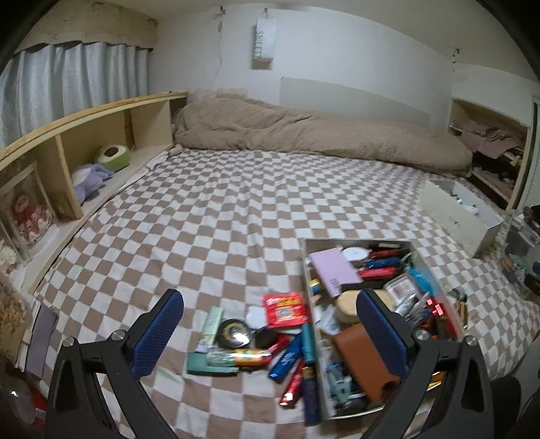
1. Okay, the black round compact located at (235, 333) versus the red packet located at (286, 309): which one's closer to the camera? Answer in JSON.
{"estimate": "black round compact"}
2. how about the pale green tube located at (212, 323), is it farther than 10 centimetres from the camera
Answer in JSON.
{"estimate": true}
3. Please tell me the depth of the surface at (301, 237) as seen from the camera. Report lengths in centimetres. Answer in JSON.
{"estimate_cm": 47.7}
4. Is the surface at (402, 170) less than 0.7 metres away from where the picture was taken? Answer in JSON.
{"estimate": false}
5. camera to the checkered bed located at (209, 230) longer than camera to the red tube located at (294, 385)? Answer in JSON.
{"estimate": true}
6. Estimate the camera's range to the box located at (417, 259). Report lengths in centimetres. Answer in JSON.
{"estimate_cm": 36.8}
